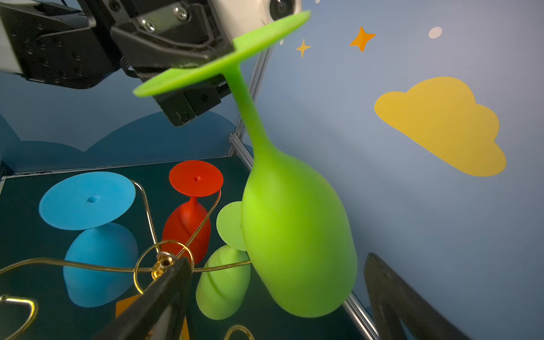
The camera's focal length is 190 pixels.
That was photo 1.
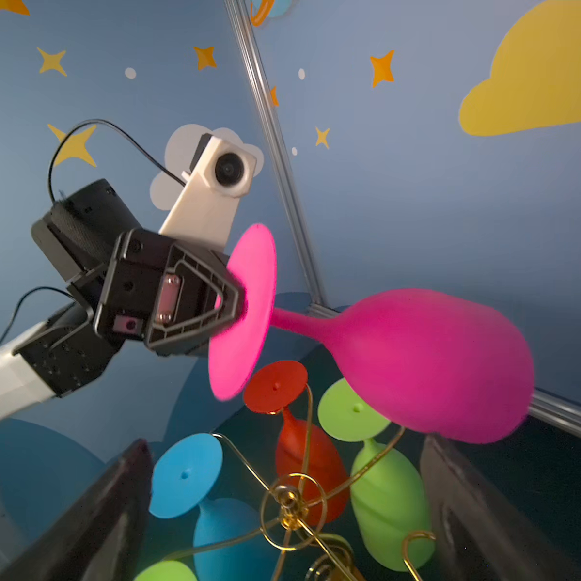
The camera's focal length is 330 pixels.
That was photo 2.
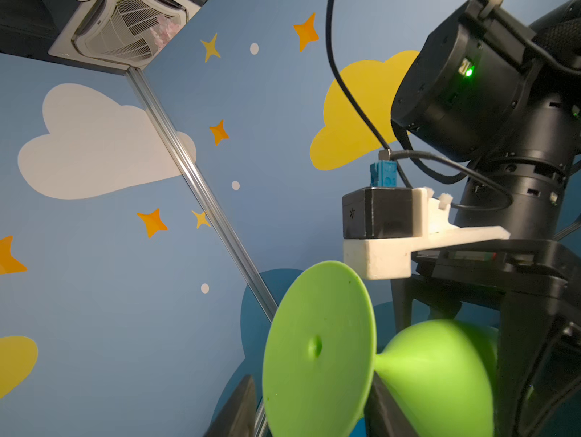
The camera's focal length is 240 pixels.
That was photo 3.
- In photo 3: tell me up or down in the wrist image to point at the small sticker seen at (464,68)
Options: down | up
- up
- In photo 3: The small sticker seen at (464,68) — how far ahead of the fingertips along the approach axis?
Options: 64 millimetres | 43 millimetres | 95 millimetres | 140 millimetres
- 95 millimetres
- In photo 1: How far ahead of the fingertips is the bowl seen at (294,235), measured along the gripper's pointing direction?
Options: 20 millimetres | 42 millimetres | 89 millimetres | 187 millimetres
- 20 millimetres
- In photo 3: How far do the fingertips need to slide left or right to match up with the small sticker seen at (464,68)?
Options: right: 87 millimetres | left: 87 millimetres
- right: 87 millimetres
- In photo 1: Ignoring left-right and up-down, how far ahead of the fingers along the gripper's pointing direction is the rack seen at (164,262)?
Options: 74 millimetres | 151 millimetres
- 74 millimetres
